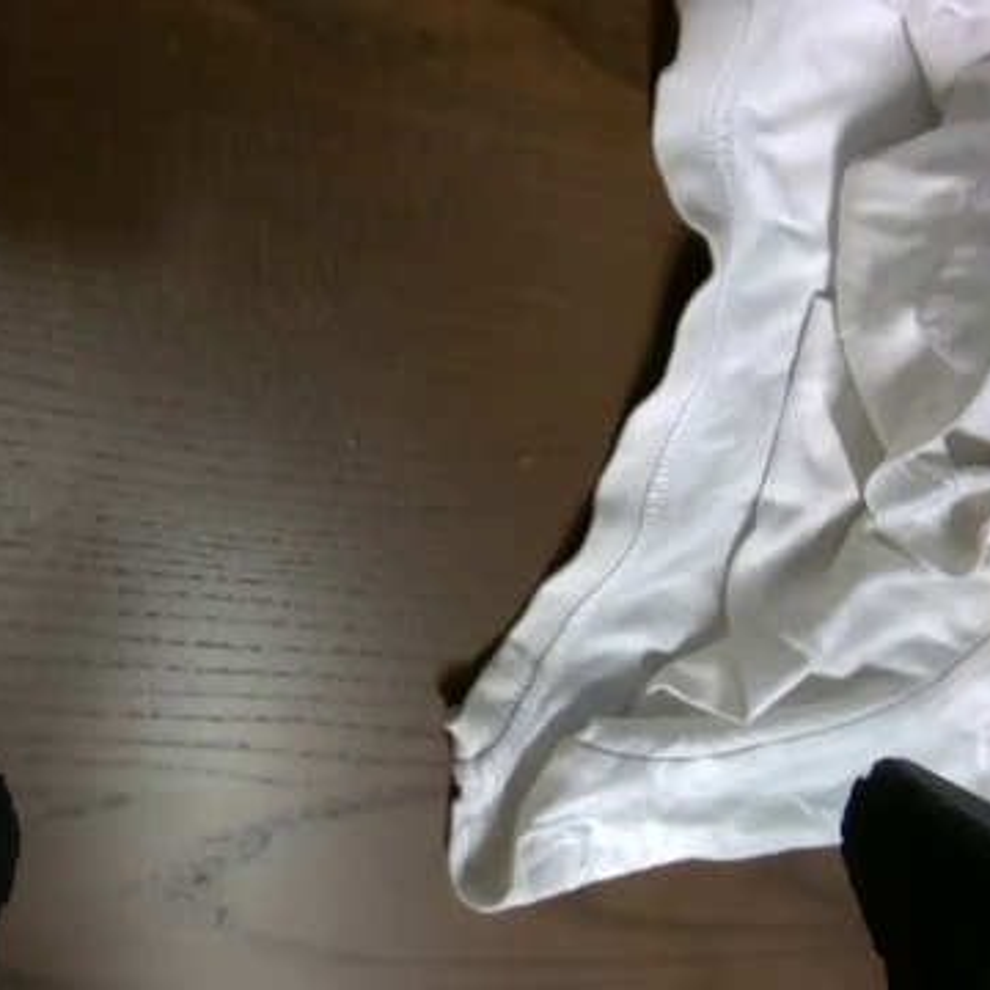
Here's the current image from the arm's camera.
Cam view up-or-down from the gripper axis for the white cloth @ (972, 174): up
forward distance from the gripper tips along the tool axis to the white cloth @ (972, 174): 12.9 centimeters
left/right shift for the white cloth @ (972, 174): 11.5 centimeters right
